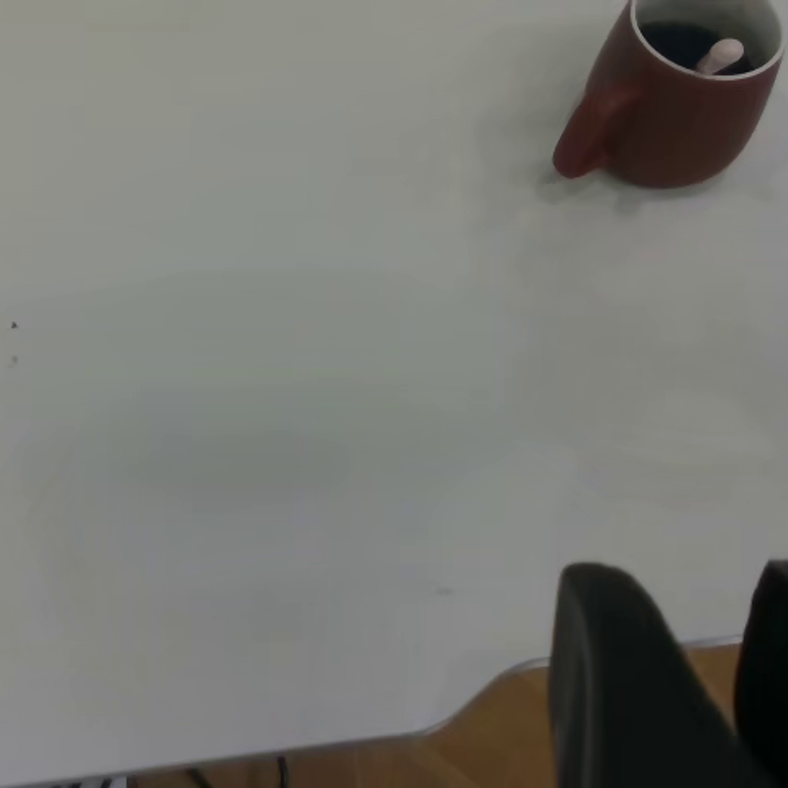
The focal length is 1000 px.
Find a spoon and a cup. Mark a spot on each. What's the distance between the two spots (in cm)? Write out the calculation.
Spoon: at (721, 56), depth ~ 51.9 cm
Cup: at (673, 123), depth ~ 51.3 cm
Offset in the image plane ~ 4.5 cm
Depth offset = 51.9 - 51.3 = 0.6 cm
Distance = sqrt(offset in the image plane**2 + depth offset**2) = sqrt(4.5**2 + 0.6**2) = 4.5 cm
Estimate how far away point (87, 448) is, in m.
0.50
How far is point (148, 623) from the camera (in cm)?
46.1
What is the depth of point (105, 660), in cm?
45.4
